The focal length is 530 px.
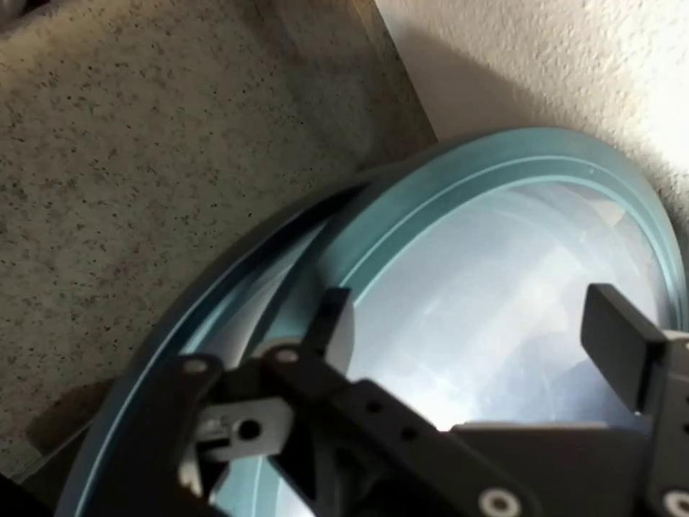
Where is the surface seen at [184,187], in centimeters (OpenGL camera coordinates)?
(-12.1, 5.4, -40.7)

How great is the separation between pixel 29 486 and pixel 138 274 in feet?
0.491

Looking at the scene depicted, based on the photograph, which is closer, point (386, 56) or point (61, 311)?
point (61, 311)

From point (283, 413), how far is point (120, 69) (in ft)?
1.130

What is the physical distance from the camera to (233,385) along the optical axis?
0.379 feet

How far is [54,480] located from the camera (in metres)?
0.340

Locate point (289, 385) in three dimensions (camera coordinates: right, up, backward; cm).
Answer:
(-1.1, -2.6, -10.6)

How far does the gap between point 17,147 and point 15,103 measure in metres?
0.027

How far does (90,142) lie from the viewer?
37.0 cm

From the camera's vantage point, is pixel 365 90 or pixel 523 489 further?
pixel 365 90

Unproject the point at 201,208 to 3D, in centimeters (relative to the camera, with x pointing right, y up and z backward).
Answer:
(-11.1, 3.9, -41.7)

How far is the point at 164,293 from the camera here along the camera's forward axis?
0.410m

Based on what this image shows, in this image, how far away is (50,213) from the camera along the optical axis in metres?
0.364

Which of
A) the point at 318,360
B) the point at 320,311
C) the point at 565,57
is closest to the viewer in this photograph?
the point at 318,360

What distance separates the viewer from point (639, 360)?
136mm

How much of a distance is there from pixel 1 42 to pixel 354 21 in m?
0.253

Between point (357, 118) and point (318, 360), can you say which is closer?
point (318, 360)

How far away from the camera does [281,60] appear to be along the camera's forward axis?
0.438m

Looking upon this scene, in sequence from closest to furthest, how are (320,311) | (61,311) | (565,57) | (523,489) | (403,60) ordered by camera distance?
(523,489) → (320,311) → (565,57) → (61,311) → (403,60)

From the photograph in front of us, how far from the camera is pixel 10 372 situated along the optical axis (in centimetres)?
36.6

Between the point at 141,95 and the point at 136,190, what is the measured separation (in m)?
0.068

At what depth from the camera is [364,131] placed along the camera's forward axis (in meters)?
0.472

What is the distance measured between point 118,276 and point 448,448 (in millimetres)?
360
